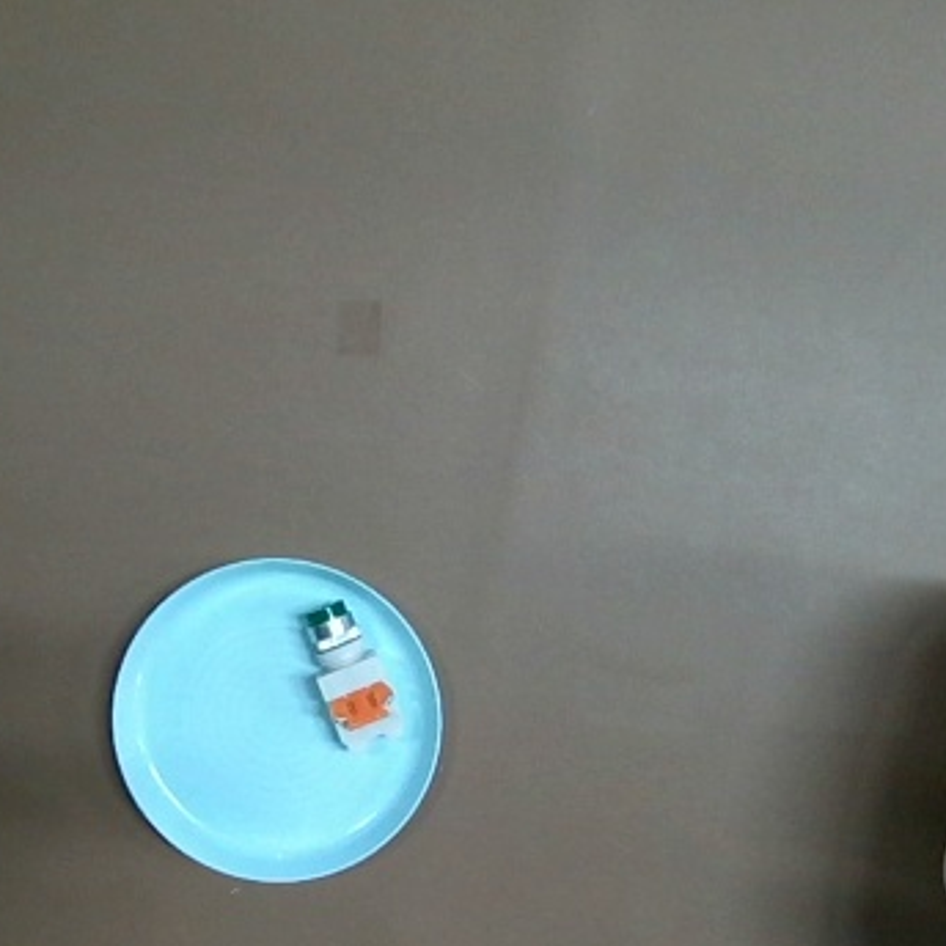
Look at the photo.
The span of the light blue plate at (240, 771) from edge to edge is 18.4 cm.
